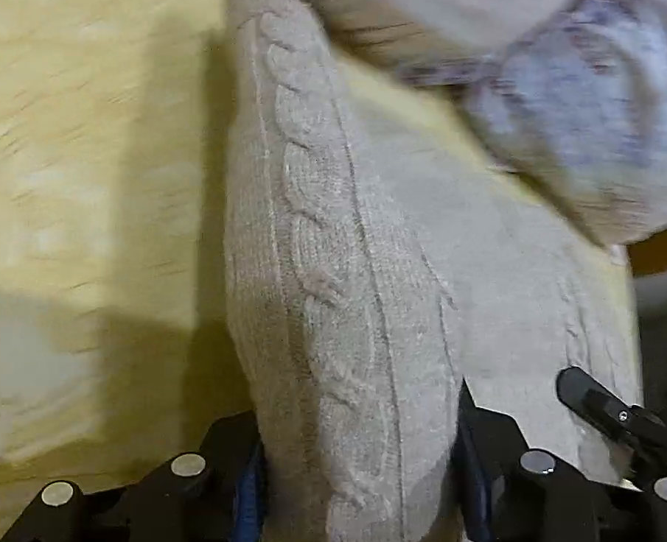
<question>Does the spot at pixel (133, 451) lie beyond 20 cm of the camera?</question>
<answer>No.</answer>
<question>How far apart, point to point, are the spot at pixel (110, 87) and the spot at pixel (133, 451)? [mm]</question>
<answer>100 mm.</answer>
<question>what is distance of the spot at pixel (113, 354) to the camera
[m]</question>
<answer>0.10 m.</answer>
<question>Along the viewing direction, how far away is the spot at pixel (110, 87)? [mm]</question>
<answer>113 mm.</answer>
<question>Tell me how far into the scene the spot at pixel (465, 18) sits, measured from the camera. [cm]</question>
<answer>19 cm.</answer>
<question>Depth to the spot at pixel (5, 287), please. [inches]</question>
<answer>3 in.</answer>
